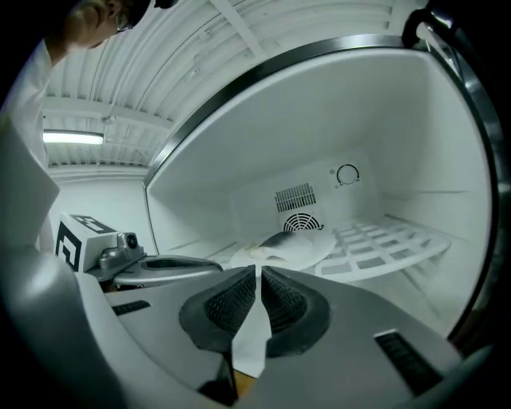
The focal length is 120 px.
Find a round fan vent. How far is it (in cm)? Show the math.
Pixel: (303, 224)
Edges: (285, 222), (317, 220)
Span in the image = √((317 − 285)² + (222 − 220)²) = 32 px
True span ≈ 7.4 cm
Distance = focal length × true span ÷ span in the image = 120 × 7.4 ÷ 32 = 27.8 cm
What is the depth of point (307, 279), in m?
0.07
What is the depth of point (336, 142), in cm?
17.3
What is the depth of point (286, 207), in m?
0.28
